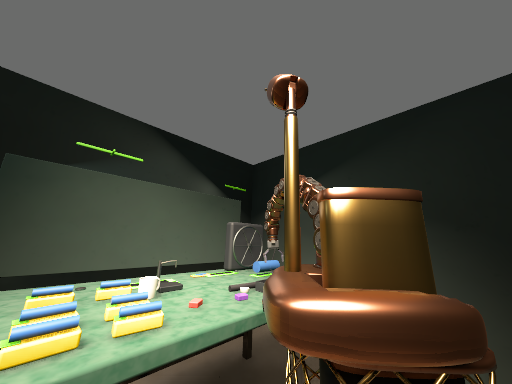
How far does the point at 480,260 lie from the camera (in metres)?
1.513

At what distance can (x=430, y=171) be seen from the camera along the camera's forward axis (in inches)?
72.05

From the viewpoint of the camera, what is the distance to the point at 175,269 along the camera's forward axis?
2.446 meters

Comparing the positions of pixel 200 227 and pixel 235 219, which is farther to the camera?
pixel 235 219

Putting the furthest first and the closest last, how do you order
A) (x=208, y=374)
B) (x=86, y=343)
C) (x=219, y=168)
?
(x=219, y=168)
(x=208, y=374)
(x=86, y=343)

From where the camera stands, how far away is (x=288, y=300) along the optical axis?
0.368 metres

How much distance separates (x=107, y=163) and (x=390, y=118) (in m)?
3.189

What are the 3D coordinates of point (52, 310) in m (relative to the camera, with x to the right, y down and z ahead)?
(-0.581, 0.338, 0.548)

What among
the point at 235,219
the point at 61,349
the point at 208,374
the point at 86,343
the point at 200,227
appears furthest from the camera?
the point at 235,219

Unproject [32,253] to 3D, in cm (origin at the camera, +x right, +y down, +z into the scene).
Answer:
(-147.1, 40.5, 126.4)

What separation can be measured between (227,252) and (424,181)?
1.978 m

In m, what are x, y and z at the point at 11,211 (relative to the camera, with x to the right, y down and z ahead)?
(-1.565, 0.125, 1.229)

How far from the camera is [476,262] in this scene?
5.006 ft

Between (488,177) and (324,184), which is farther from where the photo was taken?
(324,184)

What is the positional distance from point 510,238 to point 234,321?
83.24 inches

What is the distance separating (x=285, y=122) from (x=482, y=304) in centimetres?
211.2

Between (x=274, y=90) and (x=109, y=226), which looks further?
(x=109, y=226)

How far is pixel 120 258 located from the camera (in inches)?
62.45

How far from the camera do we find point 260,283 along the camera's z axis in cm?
104.1

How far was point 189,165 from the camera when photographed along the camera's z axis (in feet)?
9.165

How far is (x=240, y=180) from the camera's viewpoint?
11.305 ft

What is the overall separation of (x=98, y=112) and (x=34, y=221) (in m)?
1.384

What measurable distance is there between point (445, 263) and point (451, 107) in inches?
56.45
